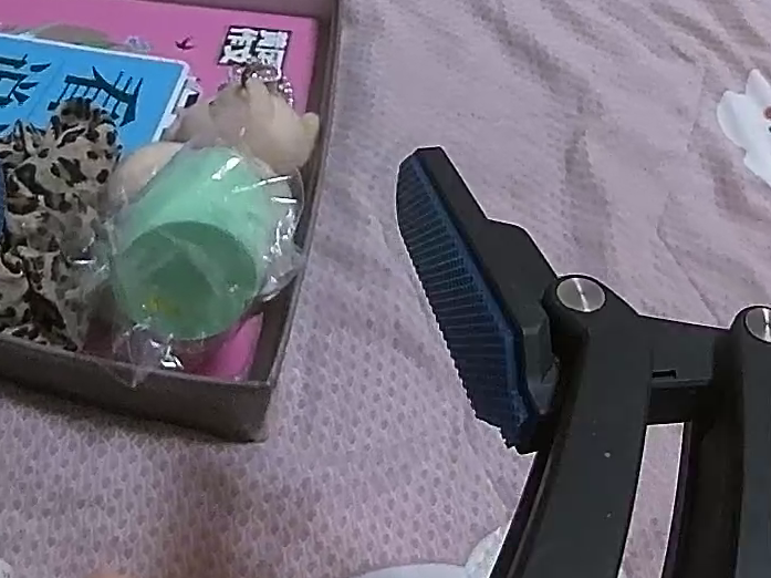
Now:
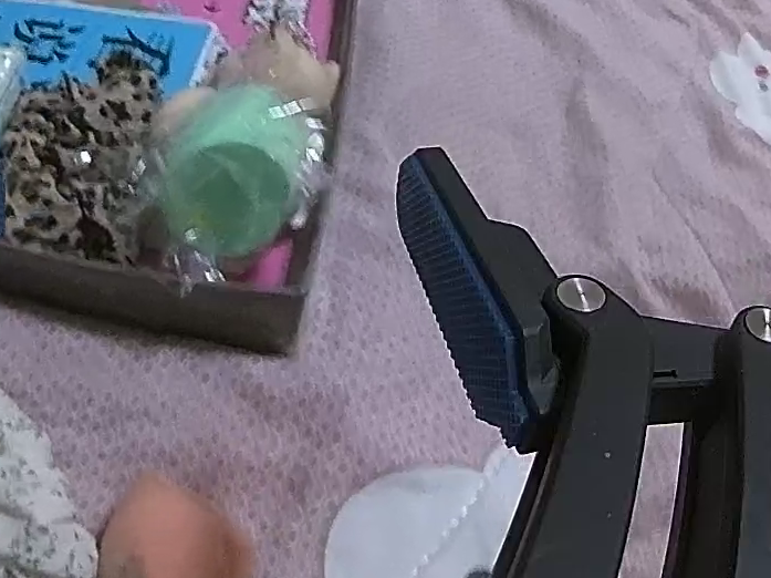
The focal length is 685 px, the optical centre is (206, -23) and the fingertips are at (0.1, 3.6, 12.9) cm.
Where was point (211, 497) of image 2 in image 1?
out of view
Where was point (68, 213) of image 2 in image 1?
[13, 285]
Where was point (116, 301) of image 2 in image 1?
[67, 381]
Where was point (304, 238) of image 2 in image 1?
[275, 315]
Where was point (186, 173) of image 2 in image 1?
[139, 254]
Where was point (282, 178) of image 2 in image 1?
[247, 261]
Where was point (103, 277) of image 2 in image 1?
[50, 358]
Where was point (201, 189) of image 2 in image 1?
[156, 273]
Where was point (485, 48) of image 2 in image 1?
[479, 90]
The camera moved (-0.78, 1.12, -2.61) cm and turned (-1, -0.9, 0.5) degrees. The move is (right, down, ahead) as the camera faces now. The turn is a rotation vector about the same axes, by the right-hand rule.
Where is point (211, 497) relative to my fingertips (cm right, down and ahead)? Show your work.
Match in image 1: out of view, so can't triangulate
Depth by eye ≈ 15.4 cm
Right of the camera ≈ 0.1 cm
Down from the camera ≈ 14.8 cm
Offset = (right, down, depth) − fingertips = (0.1, 14.8, 15.4) − (0.1, 3.6, 12.9) = (0.0, 11.2, 2.5) cm
Between the fingers? no
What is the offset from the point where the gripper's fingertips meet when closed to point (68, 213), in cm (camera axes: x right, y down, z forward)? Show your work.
Match in image 1: (13, 285)
Lens distortion: too large to triangulate
Depth by eye ≈ 20.5 cm
Right of the camera ≈ -4.4 cm
Down from the camera ≈ 7.5 cm
Offset = (right, down, depth) − fingertips = (-4.4, 7.5, 20.5) − (0.1, 3.6, 12.9) = (-4.5, 3.9, 7.6) cm
Between the fingers? no
